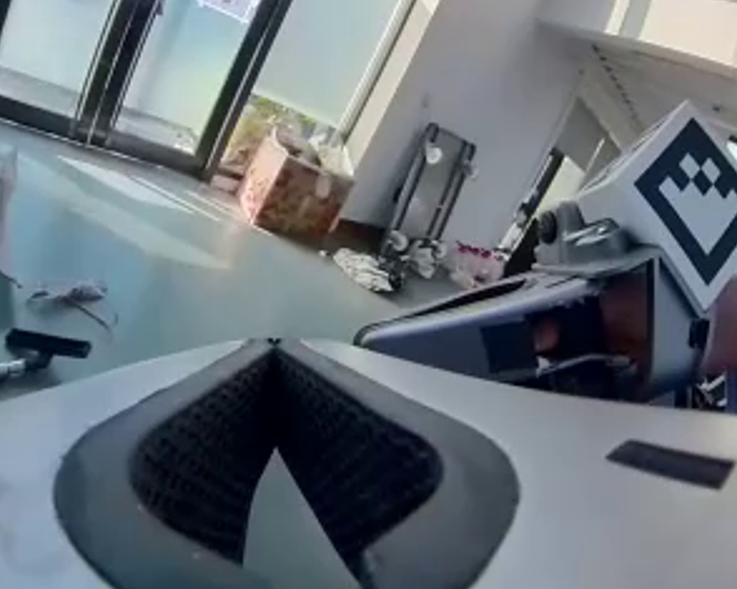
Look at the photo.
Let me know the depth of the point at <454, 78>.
2.57m
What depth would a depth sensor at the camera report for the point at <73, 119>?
1.61m
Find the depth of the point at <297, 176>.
2.19m
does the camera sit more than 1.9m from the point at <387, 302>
yes
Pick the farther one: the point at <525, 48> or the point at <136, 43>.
the point at <525, 48>
